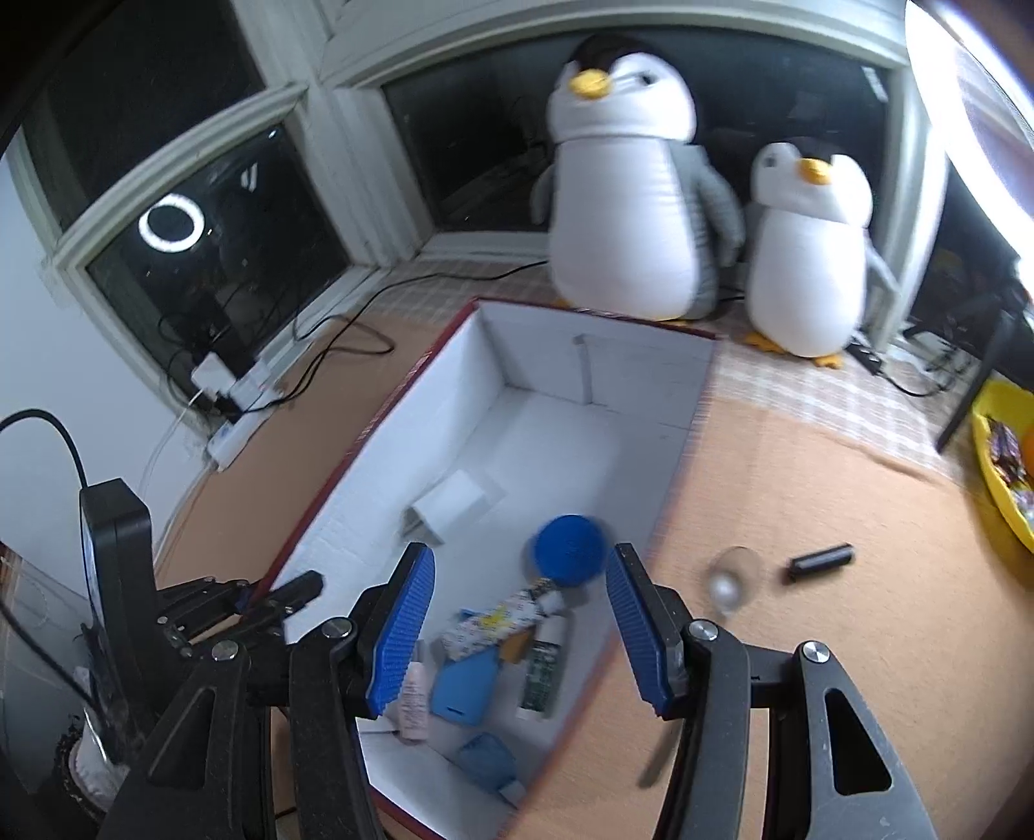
Q1. What does the round blue plastic lid at pixel x=572, y=543 measure across? Tell me briefly.
A1. Probably around 4.9 centimeters.

Q2. How far back from the lens is the small dark cylinder at pixel x=831, y=558? Tell me briefly.
A2. Close to 20.4 centimeters.

Q3. Distance of the round blue plastic lid at pixel x=572, y=543 from the lens? Tell me briefly.
A3. 26.2 centimeters from the camera.

Q4. Length of the straight line joining the round blue plastic lid at pixel x=572, y=543 and the small dark cylinder at pixel x=831, y=558? Tell me briefly.
A4. I get 18.7 centimeters.

